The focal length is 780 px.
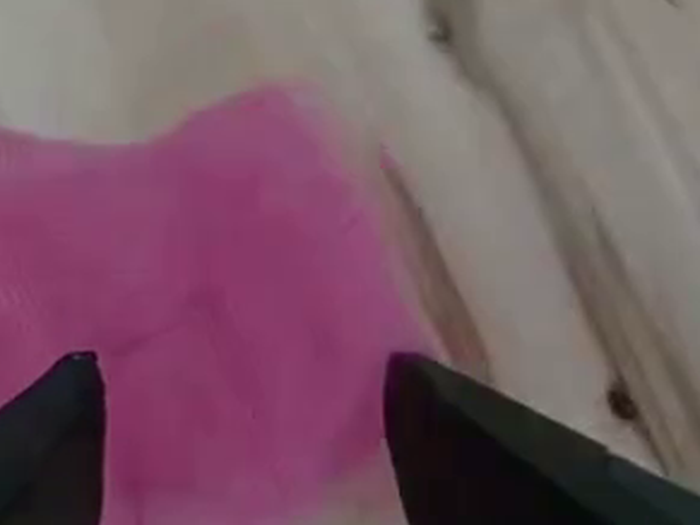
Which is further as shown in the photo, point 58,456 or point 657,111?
point 657,111

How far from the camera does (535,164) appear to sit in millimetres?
213

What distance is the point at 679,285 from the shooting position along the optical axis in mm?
204

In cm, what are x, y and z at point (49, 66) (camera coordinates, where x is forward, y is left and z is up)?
(24.8, 10.0, 6.6)

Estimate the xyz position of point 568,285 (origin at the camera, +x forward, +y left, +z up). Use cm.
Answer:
(20.9, -5.3, -0.6)

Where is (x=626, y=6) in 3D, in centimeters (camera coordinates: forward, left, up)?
(21.1, -6.7, 6.4)

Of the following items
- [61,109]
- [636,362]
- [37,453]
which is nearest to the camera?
[37,453]

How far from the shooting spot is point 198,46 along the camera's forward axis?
0.775ft

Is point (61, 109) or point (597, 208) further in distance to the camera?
point (61, 109)

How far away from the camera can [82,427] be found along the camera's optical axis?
0.08m

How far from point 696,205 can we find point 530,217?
3.6 cm

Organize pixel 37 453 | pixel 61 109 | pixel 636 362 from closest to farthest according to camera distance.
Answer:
pixel 37 453, pixel 636 362, pixel 61 109

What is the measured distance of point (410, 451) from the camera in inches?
3.93

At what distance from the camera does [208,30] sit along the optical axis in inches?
9.28

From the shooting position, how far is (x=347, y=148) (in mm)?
224

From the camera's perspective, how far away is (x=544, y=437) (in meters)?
0.08

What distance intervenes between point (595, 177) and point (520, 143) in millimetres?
20

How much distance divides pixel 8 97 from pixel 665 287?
0.672 feet

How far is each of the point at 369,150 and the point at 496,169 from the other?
1.33 inches

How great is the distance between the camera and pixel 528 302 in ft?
0.69

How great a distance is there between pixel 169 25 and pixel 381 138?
0.255 ft

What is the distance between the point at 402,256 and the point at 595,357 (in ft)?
0.17

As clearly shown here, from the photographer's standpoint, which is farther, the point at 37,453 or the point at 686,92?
the point at 686,92
